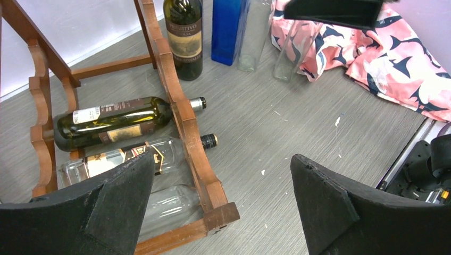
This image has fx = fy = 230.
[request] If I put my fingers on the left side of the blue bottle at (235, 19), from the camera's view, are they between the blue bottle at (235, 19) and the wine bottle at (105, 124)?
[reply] yes
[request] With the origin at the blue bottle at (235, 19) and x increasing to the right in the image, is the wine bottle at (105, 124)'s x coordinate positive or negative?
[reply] negative
